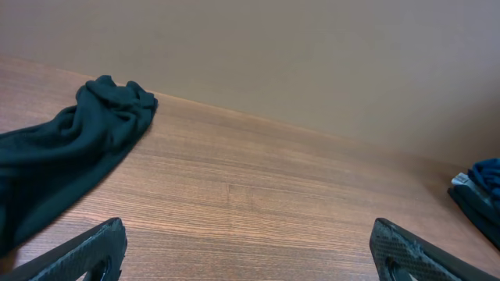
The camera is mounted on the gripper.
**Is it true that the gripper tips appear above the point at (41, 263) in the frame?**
yes

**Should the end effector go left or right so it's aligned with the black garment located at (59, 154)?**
left

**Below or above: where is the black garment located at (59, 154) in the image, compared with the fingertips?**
above

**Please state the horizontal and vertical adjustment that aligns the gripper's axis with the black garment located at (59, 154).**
left 20.8 cm, then down 6.2 cm

